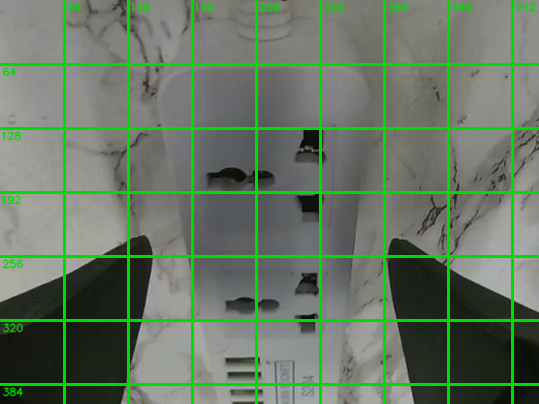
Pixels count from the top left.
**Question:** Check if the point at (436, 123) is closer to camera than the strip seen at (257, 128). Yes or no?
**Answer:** No

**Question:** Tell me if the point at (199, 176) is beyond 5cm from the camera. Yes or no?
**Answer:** Yes

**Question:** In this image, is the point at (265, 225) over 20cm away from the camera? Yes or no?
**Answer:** No

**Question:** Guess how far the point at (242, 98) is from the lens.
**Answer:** The range from the camera to the point at (242, 98) is 10.3cm.

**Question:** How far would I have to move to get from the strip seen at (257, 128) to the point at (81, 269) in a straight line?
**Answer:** The vector from the strip seen at (257, 128) to the point at (81, 269) has a length of 5.7cm.

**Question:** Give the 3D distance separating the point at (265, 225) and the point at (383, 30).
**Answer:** From the point at (265, 225) to the point at (383, 30) it is 6.2cm.

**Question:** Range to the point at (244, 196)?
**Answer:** Looking through the camera, the point at (244, 196) is about 12.0cm away.

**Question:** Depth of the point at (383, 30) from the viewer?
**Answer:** The point at (383, 30) sits 12.2cm from the camera.

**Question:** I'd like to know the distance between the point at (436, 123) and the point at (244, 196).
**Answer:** The direct distance between the point at (436, 123) and the point at (244, 196) works out to 6.5cm.

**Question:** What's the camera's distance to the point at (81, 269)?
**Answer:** The camera is separated from the point at (81, 269) by 11.7cm.

